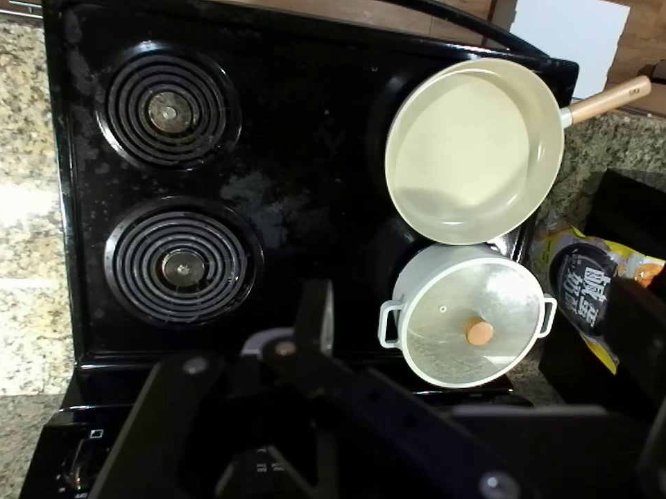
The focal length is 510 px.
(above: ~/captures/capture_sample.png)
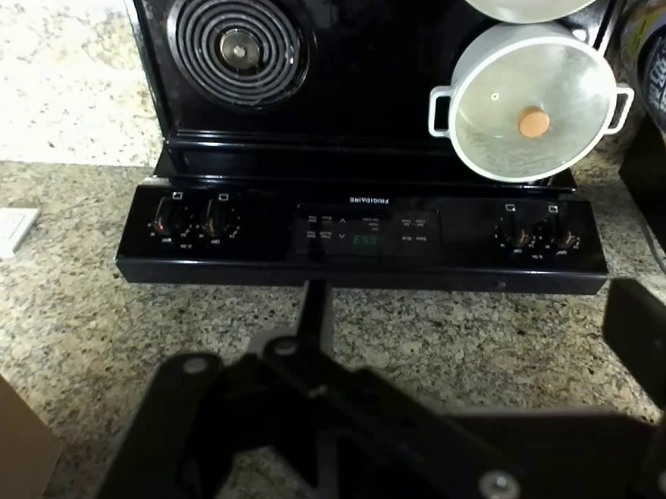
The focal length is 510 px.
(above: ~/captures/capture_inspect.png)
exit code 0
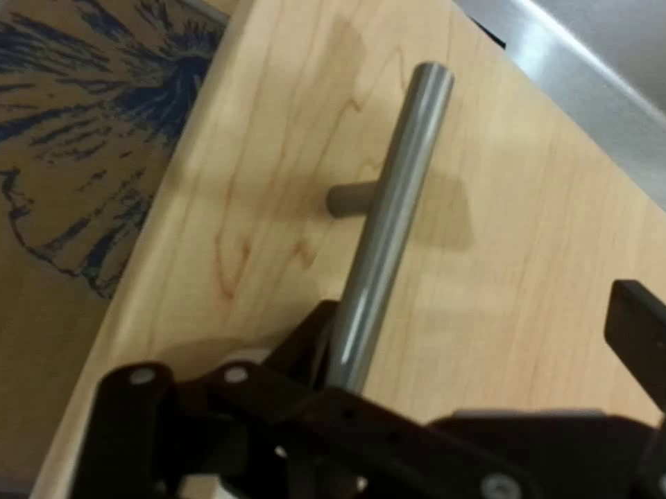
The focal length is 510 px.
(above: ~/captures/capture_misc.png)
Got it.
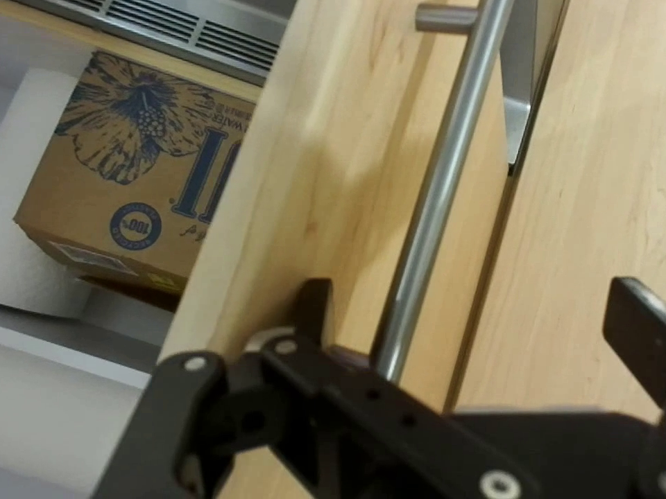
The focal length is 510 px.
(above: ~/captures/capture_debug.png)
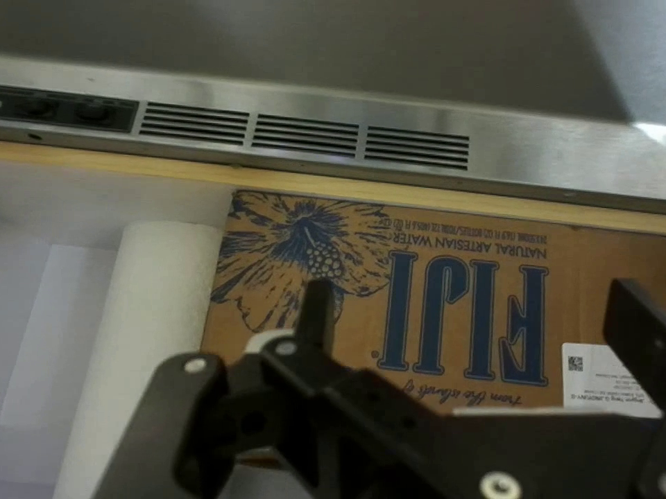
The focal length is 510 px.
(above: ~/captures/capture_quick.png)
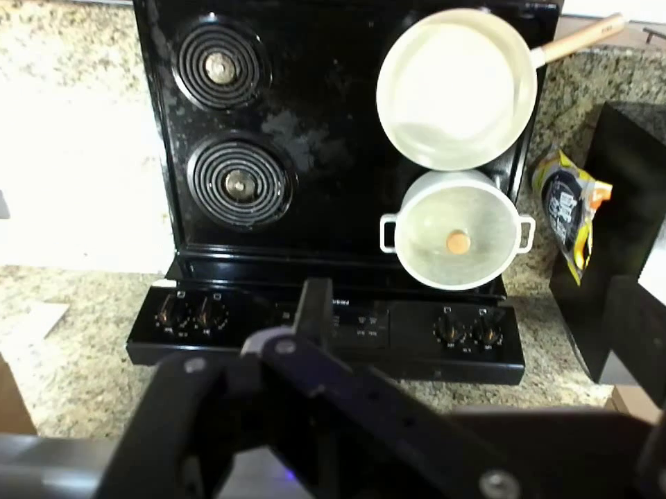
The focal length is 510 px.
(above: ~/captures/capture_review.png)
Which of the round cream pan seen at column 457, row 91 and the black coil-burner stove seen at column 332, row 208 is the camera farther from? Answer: The black coil-burner stove is the farther one.
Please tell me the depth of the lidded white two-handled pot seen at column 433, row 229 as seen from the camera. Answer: About 39.5 in from the camera.
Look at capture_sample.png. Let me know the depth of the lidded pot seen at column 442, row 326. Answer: It's roughly 32.1 in from the lens.
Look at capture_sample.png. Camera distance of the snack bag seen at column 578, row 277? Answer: I'd estimate 32.8 in.
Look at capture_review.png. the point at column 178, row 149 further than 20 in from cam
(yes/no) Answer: Yes
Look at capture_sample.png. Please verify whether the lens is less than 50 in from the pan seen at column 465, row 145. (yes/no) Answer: Yes
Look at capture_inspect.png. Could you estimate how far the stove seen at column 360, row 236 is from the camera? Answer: Roughly 32.2 in from the viewpoint.
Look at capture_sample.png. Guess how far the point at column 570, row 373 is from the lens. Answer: I'd estimate 38.6 in.
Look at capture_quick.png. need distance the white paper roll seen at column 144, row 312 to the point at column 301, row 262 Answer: Close to 7.9 in.
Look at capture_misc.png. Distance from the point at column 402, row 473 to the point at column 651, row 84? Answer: I get 11.8 in.
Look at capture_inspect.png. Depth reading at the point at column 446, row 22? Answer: I'd estimate 30.9 in.
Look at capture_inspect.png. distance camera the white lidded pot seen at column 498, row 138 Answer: It's about 31.4 in away.
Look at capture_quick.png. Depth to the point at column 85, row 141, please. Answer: It's about 16.5 in away.
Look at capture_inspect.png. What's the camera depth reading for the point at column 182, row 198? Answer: Approximately 32.9 in.
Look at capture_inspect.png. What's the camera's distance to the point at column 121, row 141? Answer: Roughly 41.3 in from the viewpoint.
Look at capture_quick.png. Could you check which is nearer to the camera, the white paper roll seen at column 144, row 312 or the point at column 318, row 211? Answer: I'd say the point at column 318, row 211.
